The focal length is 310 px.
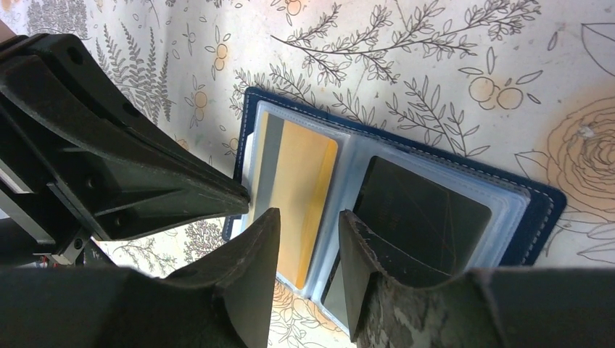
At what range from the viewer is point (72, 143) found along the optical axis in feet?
0.441

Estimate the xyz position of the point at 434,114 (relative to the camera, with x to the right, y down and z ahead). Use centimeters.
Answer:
(5.2, -2.7, 13.2)

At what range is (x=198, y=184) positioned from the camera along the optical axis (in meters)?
0.169

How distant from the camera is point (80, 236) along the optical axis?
6.60 inches

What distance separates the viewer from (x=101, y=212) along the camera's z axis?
164 millimetres

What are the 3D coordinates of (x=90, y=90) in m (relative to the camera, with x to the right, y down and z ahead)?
(-0.105, -0.042, 0.148)

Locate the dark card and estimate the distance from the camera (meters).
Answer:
[420, 210], 0.132 meters

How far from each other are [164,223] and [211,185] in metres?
0.039

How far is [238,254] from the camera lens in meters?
0.088

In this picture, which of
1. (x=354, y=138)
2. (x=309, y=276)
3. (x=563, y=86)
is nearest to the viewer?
(x=563, y=86)

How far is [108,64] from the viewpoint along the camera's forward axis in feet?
0.905

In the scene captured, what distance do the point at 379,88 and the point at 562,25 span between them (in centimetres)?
6.7

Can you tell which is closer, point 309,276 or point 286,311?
point 309,276

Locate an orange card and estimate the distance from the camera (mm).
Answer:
[297,191], 164 mm

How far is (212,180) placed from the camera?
0.573ft

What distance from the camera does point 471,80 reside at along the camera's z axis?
0.404 ft

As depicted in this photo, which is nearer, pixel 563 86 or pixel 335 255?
pixel 563 86

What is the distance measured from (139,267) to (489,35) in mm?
319

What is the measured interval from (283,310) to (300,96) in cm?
13.1
